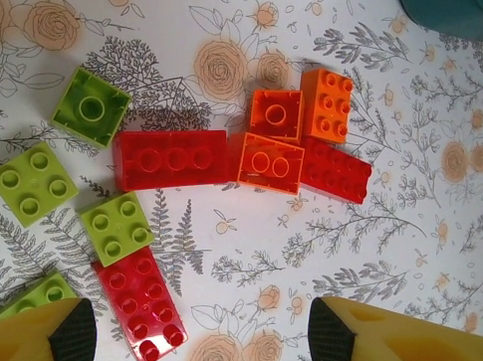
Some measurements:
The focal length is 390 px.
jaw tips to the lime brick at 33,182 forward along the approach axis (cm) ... 9.9
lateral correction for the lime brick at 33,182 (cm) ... 8.1 to the left
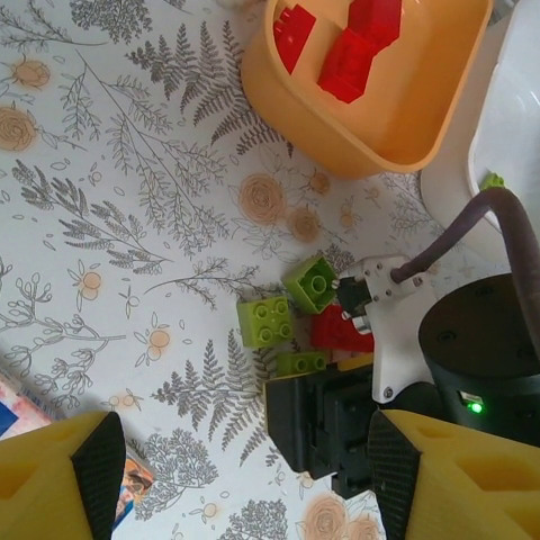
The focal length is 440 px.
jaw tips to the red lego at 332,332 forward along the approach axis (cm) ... 20.2
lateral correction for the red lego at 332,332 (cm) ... 6.7 to the right
